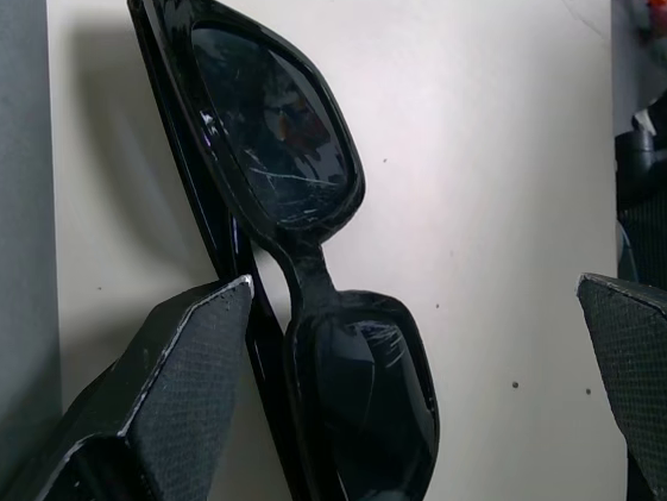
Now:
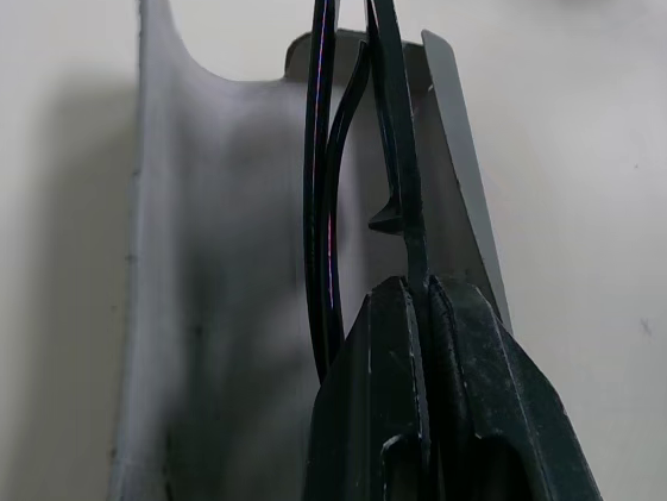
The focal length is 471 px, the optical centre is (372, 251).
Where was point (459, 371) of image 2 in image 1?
on the gripper
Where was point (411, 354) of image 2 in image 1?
on the gripper
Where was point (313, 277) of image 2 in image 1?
moved
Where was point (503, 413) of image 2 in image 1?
on the gripper
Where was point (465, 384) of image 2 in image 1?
on the gripper
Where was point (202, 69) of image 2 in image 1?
out of view
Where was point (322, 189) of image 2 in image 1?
moved
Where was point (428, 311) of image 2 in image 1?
on the gripper
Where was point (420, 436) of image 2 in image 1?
on the gripper
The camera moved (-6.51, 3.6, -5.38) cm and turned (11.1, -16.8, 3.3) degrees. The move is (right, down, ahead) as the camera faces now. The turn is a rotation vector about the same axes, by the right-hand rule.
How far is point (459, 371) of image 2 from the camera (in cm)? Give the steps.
Match in image 1: it moves with the camera, so can't triangulate
Estimated depth ≈ 6.4 cm
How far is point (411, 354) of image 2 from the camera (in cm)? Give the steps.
Match in image 1: it moves with the camera, so can't triangulate
Estimated depth ≈ 6.7 cm
